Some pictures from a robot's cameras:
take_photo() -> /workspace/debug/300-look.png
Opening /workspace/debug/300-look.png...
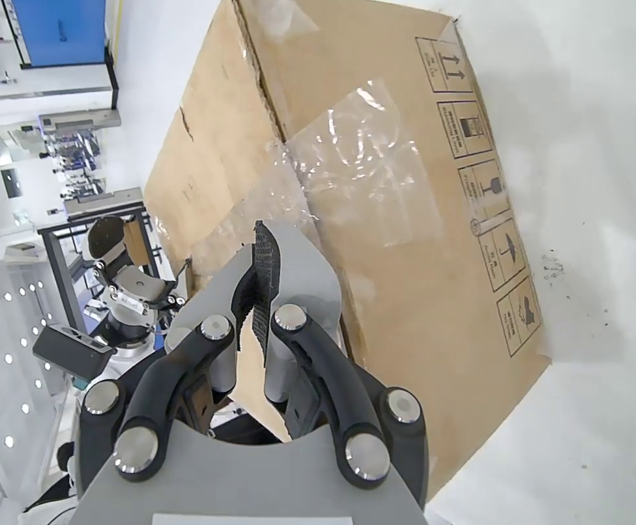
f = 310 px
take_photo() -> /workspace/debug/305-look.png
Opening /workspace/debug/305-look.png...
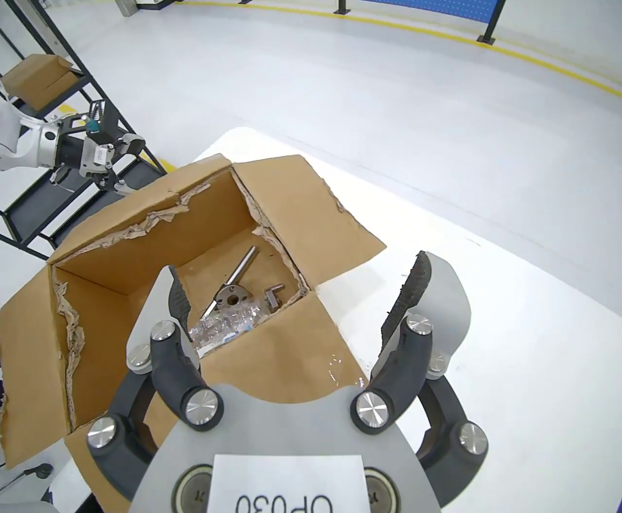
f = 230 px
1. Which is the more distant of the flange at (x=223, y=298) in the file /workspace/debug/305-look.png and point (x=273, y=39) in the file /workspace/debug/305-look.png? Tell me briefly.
I'd go with point (x=273, y=39) in the file /workspace/debug/305-look.png.
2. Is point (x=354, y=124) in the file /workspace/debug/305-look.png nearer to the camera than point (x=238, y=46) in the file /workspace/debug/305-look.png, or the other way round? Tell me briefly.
The closer one is point (x=354, y=124) in the file /workspace/debug/305-look.png.
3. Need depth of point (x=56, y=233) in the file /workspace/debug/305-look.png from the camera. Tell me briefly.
Estimated at 1.334 metres.
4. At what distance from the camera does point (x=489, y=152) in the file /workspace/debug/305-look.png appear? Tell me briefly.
Maybe 1.267 metres.
